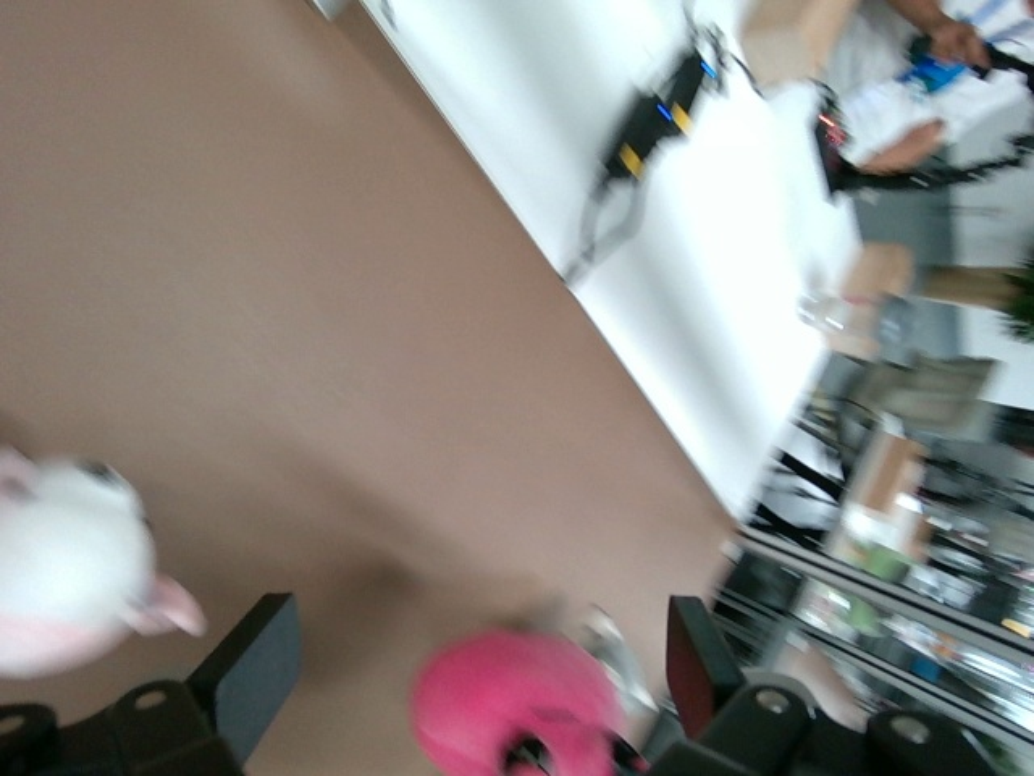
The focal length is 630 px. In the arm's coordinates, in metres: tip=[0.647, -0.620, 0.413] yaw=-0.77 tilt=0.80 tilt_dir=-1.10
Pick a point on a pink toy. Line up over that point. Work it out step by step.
Pink toy: pixel (511, 704)
Where the gripper would land: (108, 361)
Offset right in the image ≈ 0.187 m
Offset up in the image ≈ -0.294 m
Image right, in the arm's axes = (cos(yaw), sin(yaw)) = (cos(-0.77), sin(-0.77)) = (0.718, -0.696)
Image up, in the arm's axes = (-sin(yaw), cos(yaw)) = (0.696, 0.718)
Move = offset right × image right + offset up × image up = 0.187 × (0.718, -0.696) + (-0.294) × (0.696, 0.718) = (-0.070, -0.341) m
Goal = tip + move = (0.647, -0.620) + (-0.070, -0.341) = (0.577, -0.961) m
Length of the move = √((-0.070)² + (-0.341)²) = 0.348 m
Lined up to begin with (within 0.02 m)? 0.348 ≥ 0.02, so no
